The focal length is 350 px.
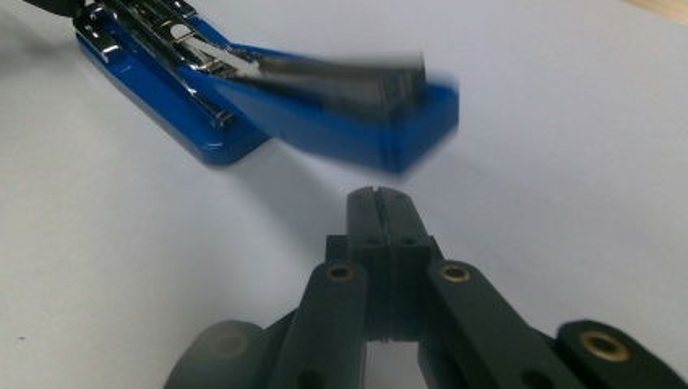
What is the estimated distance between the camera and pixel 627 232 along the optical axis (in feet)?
0.445

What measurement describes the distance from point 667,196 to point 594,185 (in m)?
0.029

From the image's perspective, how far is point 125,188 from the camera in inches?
5.68

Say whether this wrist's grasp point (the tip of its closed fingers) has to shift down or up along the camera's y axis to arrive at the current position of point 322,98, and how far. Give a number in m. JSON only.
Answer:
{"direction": "up", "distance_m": 0.028}

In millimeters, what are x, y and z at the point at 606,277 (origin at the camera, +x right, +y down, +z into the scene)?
(94, 30, 126)

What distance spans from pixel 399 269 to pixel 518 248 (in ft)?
0.253

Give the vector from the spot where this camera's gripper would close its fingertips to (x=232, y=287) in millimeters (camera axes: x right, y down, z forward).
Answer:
(-47, 26, 10)

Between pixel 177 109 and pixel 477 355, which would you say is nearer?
pixel 477 355

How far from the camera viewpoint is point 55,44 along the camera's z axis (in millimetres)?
195

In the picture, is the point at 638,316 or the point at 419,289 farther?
the point at 638,316

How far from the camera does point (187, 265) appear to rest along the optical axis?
0.416ft

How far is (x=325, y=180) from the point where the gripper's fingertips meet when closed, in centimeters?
4.0

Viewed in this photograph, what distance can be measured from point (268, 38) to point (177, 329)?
15.8 cm

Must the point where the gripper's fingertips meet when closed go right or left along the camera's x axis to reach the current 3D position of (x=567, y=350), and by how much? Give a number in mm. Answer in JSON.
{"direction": "right", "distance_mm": 25}

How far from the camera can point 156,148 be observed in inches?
6.14

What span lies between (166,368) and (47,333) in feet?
0.140

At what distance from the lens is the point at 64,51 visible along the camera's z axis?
7.56 inches

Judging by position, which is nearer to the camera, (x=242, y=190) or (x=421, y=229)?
(x=421, y=229)

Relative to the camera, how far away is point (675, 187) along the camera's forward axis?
0.484 feet

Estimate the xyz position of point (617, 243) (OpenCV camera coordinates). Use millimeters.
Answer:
(104, 19, 133)

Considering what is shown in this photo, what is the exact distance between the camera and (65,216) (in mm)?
137

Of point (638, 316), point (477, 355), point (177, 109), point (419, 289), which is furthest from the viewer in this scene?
point (177, 109)

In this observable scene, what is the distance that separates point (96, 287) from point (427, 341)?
4.53 inches

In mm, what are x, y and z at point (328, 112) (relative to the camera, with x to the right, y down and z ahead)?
(-3, -18, 78)

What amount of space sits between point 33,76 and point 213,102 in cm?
11.5

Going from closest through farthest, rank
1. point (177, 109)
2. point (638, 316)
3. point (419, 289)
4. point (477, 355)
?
1. point (477, 355)
2. point (419, 289)
3. point (638, 316)
4. point (177, 109)

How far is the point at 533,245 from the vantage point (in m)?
0.132
